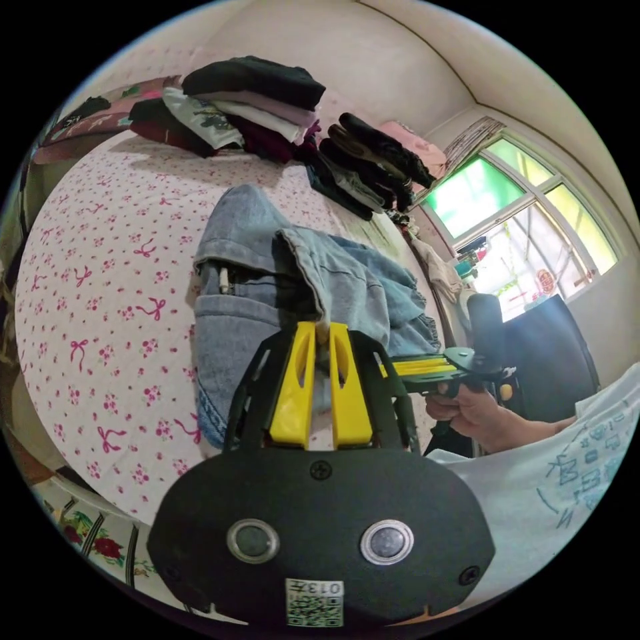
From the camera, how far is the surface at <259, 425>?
About 6.2 centimeters from the camera.
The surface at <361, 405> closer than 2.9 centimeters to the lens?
No
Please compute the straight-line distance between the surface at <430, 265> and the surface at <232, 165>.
About 94.5 centimeters apart.
